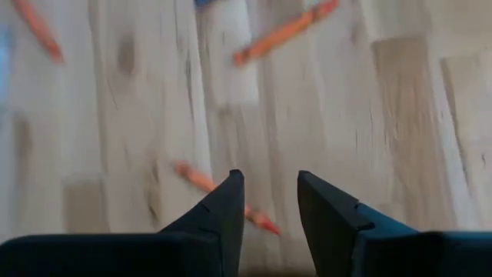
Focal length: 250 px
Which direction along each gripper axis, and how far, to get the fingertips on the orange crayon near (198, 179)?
2.0 in to the left, then 1.7 in down, then 3.0 in forward.
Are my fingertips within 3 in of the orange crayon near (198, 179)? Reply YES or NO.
NO.
